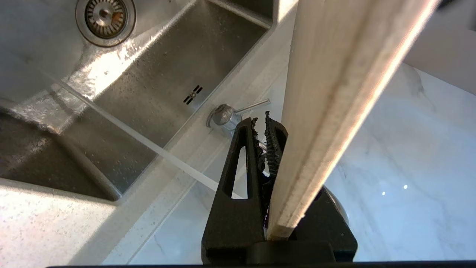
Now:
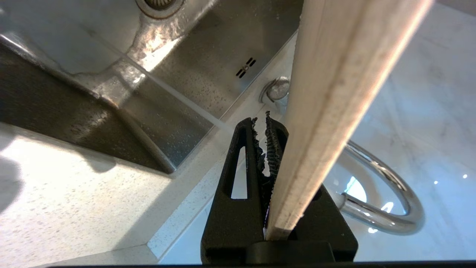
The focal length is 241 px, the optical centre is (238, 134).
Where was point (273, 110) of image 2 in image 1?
[220, 134]
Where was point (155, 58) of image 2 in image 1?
[100, 85]
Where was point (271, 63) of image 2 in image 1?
[216, 90]
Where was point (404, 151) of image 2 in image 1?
[337, 168]
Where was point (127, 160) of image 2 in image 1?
[65, 190]
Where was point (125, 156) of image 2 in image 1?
[63, 186]
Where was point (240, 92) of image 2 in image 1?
[187, 118]
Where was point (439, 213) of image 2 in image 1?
[367, 222]
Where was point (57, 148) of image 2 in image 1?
out of view
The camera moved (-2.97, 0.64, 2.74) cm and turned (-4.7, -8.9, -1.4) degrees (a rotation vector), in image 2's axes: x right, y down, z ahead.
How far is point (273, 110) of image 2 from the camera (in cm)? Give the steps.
Same point in image 1: (220, 134)
Lens distortion: small
With the camera's turn undone = (220, 134) rotated by (4.7, 8.9, 1.4) degrees = (258, 114)
Parallax in x = 258 - 273 = -15 px
Pixels from centre = 258 - 238 = 20 px
Depth = (focal length · move right - pixels from centre · move ahead) / parallax = (241 · (-2.97) - 20 · 2.74) / (-15) = (-715.77 - 54.8) / (-15) = -770.57 / (-15) = 51.4 cm
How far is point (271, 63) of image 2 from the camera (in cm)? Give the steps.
Same point in image 1: (216, 90)
Lens distortion: small
With the camera's turn undone = (216, 90) rotated by (4.7, 8.9, 1.4) degrees = (255, 69)
Parallax in x = 255 - 271 = -16 px
Pixels from centre = 255 - 238 = 17 px
Depth = (focal length · move right - pixels from centre · move ahead) / parallax = (241 · (-2.97) - 17 · 2.74) / (-16) = (-715.77 - 46.58) / (-16) = -762.35 / (-16) = 47.6 cm
